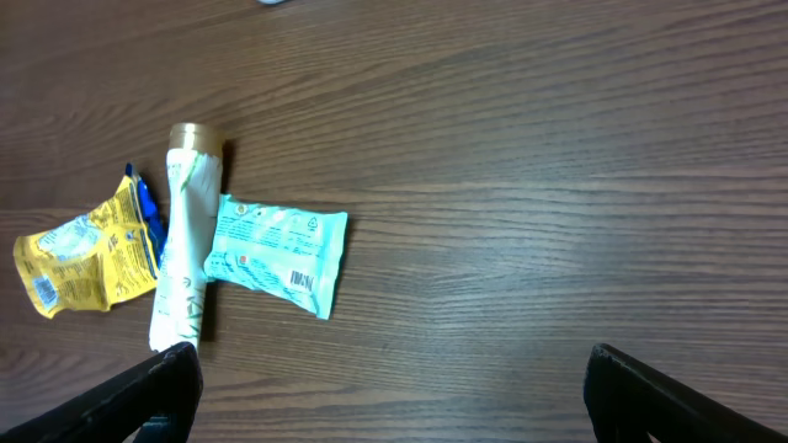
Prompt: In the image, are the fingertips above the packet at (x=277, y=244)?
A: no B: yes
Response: A

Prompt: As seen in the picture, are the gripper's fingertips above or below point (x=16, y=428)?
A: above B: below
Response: A

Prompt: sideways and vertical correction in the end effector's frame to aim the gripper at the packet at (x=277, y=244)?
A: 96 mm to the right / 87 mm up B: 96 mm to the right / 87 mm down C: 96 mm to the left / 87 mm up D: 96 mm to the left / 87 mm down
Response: D

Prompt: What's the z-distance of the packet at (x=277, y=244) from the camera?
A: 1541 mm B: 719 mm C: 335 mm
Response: C

